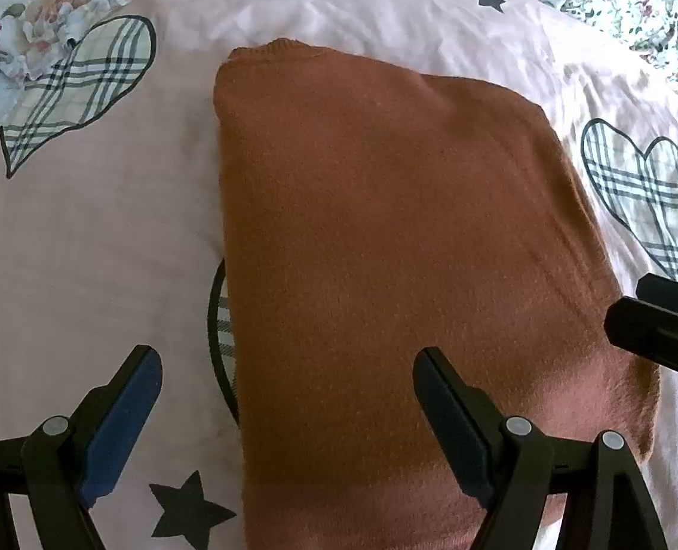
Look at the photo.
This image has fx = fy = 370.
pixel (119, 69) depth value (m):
0.24
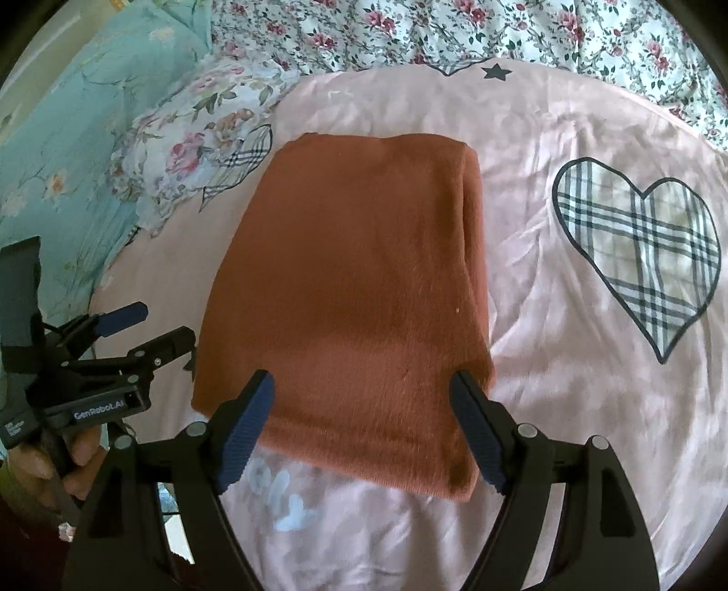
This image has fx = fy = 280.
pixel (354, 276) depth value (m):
0.20
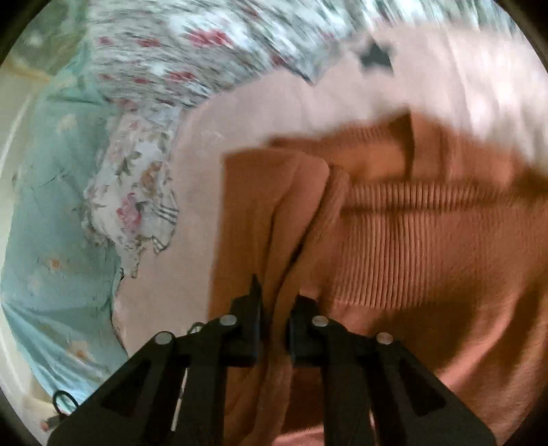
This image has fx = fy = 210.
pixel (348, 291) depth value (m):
0.11
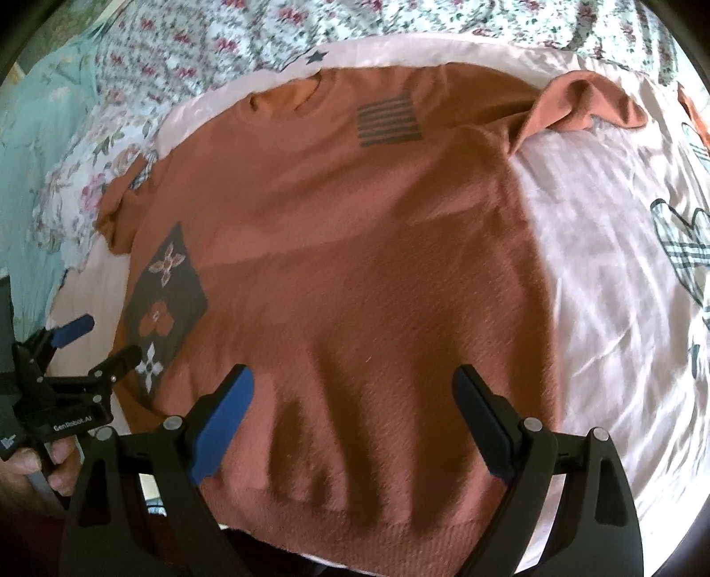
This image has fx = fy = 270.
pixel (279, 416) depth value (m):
0.17
